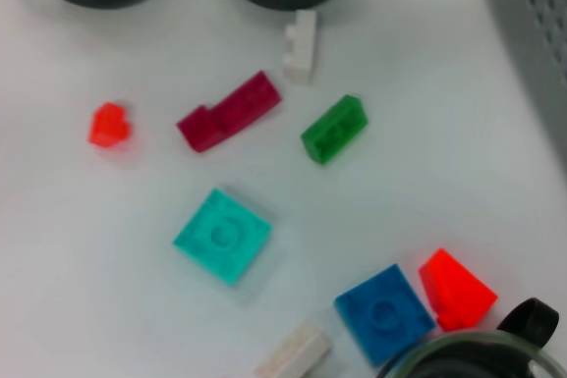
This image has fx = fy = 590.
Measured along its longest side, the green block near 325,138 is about 3.4 centimeters.
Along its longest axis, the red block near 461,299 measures 3.3 centimeters.
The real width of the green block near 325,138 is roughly 1.8 centimeters.
